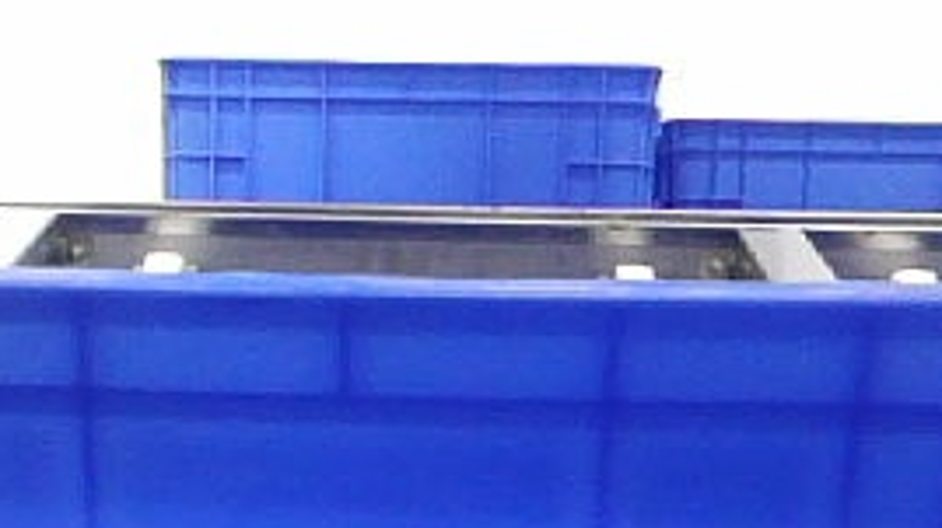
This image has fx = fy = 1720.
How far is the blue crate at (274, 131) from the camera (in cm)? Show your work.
Actual span ≈ 42.8 cm
Edges: (165, 129), (655, 137)
Apparent span = √((655 − 165)² + (137 − 129)²) = 490 px
Distance from the camera = focal length × actual span ÷ apparent span = 1720 × 42.8 ÷ 490 = 150.2 cm
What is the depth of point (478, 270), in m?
1.14
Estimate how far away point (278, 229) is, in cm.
113.6
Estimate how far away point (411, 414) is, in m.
0.46
